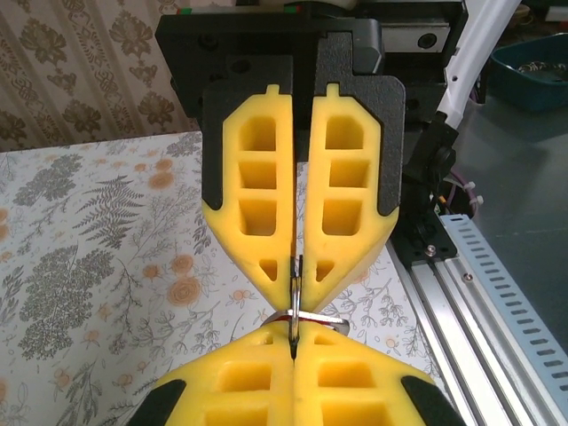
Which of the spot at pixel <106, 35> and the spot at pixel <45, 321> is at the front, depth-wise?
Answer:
The spot at pixel <45, 321>.
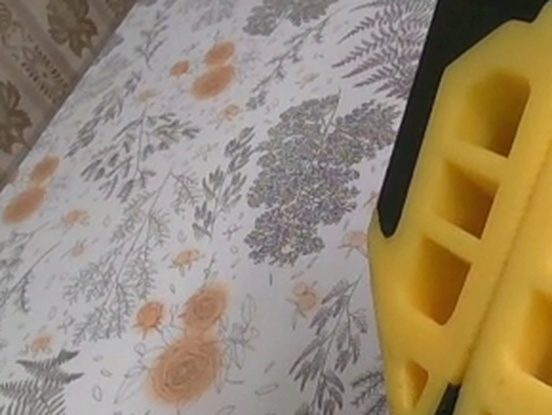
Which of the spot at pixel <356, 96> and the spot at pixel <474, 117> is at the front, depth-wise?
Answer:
The spot at pixel <474, 117>.
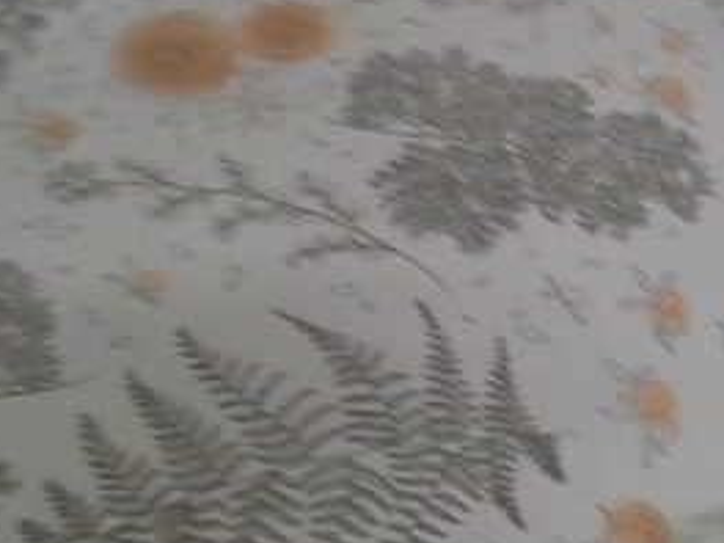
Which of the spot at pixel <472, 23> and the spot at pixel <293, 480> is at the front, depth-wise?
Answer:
The spot at pixel <293, 480>.
